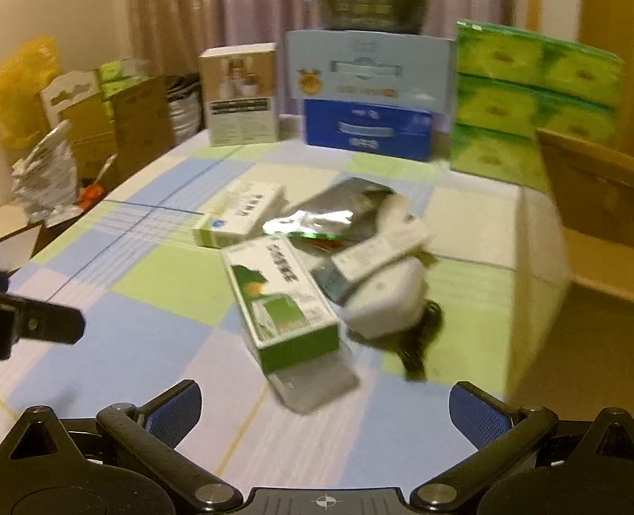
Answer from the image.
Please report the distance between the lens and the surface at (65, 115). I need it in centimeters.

approx. 110.5 centimeters

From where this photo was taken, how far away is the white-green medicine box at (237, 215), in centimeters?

approx. 43.9 centimeters

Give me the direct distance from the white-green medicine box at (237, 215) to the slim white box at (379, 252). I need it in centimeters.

approx. 18.2 centimeters

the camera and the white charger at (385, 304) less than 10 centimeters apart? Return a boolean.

false

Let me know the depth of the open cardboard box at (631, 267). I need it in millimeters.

approx. 376 millimeters

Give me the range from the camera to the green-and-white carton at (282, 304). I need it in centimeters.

approx. 25.3 centimeters

